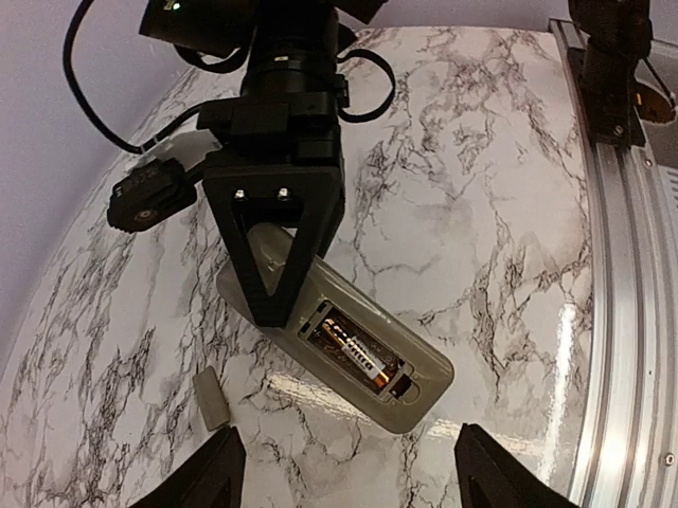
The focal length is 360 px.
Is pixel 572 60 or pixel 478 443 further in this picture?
pixel 572 60

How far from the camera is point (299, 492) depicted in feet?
0.717

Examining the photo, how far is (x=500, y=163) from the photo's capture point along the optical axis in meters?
0.313

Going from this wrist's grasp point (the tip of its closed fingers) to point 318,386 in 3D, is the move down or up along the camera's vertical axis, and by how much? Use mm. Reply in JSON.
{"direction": "down", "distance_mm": 41}

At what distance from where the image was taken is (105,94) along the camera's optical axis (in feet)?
1.695

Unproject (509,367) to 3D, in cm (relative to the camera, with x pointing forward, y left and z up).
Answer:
(22.6, -11.5, -7.5)

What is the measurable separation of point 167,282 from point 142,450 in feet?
0.576

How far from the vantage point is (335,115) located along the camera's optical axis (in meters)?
0.150

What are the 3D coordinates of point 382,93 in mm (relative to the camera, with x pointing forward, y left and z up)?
(411, -47, 209)

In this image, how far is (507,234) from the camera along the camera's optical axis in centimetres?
27.6

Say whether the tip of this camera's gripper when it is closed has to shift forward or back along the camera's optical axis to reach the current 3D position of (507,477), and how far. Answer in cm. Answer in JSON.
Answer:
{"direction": "back", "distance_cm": 3.2}

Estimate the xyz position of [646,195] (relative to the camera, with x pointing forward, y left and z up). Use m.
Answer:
(0.252, -0.286, 0.063)

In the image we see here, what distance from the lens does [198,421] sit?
0.264 meters

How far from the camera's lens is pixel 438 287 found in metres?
0.271

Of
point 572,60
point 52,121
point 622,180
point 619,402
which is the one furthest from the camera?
point 52,121

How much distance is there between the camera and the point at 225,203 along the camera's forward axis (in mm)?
161

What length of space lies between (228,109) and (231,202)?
0.143 ft

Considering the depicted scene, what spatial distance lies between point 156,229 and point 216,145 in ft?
0.879

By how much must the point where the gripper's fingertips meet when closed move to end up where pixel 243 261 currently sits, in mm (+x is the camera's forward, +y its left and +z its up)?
(72, 50, 53)

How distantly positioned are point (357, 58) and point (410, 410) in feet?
1.589

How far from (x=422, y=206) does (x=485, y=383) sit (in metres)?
0.161

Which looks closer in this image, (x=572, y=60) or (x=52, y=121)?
(x=572, y=60)

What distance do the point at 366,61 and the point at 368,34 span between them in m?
0.102

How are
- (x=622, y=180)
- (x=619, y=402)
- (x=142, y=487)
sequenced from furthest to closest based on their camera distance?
1. (x=622, y=180)
2. (x=142, y=487)
3. (x=619, y=402)

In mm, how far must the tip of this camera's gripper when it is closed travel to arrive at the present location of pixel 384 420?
83

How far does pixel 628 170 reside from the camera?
0.889ft

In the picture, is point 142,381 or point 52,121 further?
point 52,121
